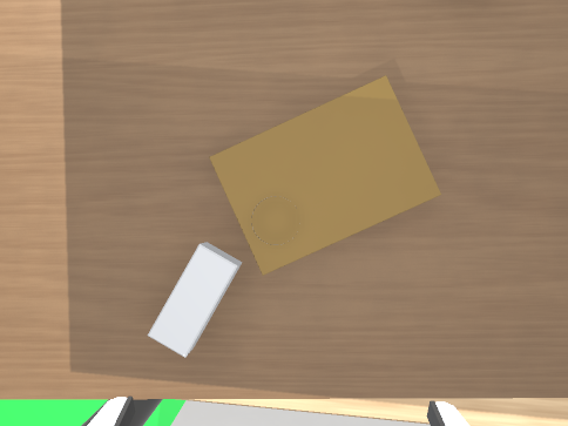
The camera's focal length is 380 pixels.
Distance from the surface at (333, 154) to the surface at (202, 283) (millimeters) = 131 mm
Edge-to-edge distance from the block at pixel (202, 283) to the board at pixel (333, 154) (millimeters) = 11 mm
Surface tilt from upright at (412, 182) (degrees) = 90 deg
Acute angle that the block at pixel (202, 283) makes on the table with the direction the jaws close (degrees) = 61 deg
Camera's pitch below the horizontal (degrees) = 88 deg
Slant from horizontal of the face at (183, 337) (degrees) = 0 deg
